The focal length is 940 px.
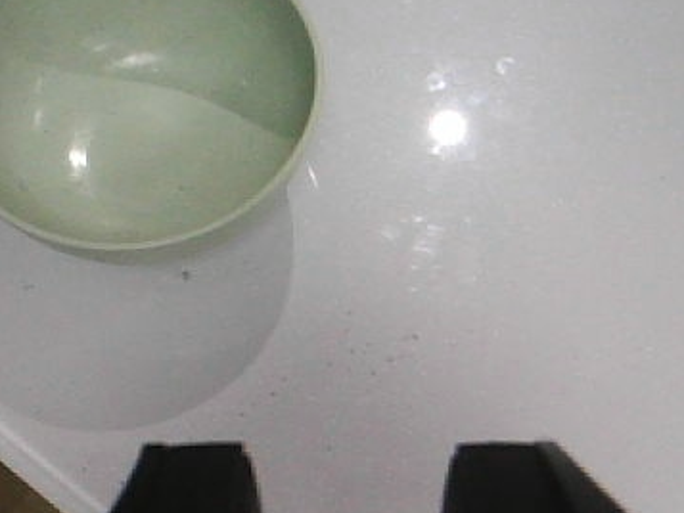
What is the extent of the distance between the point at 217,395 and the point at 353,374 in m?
0.05

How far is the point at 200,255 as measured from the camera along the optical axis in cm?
36.5

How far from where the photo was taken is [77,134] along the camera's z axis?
0.37 metres

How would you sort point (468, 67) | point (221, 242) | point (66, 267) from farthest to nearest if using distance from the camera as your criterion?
1. point (468, 67)
2. point (66, 267)
3. point (221, 242)

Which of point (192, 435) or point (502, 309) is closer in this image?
point (192, 435)

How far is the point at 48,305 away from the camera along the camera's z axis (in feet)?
1.17

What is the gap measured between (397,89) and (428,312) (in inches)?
3.99

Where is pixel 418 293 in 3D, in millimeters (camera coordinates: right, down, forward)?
(30, 14, 364)

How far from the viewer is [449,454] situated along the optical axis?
339 millimetres

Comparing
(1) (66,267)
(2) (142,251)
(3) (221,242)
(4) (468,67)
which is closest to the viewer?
(2) (142,251)

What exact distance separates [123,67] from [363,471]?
0.19m

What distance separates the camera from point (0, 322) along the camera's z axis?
35.3cm

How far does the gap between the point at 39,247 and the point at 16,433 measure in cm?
7.2

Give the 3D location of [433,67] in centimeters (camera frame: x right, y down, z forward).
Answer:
(3.9, -8.1, 40.6)

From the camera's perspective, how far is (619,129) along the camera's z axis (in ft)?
1.30

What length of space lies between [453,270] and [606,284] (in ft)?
0.20

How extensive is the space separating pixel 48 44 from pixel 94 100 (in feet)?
0.09

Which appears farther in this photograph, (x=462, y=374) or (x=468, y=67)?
(x=468, y=67)

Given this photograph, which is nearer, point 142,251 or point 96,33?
point 142,251

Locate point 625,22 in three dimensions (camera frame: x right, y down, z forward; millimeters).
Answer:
(125, -103, 420)

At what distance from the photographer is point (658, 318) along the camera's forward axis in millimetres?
363

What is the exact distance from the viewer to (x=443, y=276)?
367 mm

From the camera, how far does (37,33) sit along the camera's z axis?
357 mm
